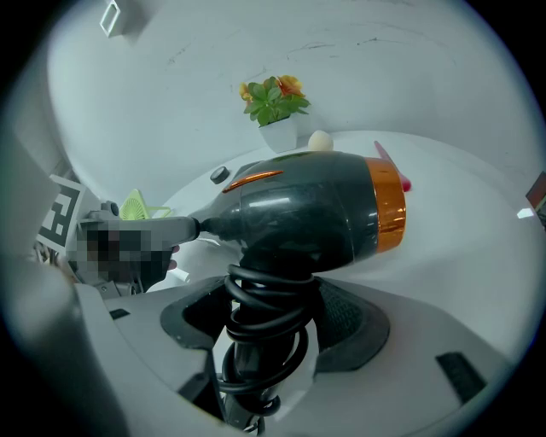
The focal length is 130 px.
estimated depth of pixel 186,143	32.9 centimeters
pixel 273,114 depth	18.2 centimeters
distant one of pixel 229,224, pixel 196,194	pixel 196,194
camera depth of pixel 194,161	38.6 centimeters
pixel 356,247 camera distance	7.7 centimeters
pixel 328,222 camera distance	7.5 centimeters
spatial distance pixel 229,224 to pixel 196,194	29.7 centimeters
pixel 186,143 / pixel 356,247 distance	48.4 centimeters
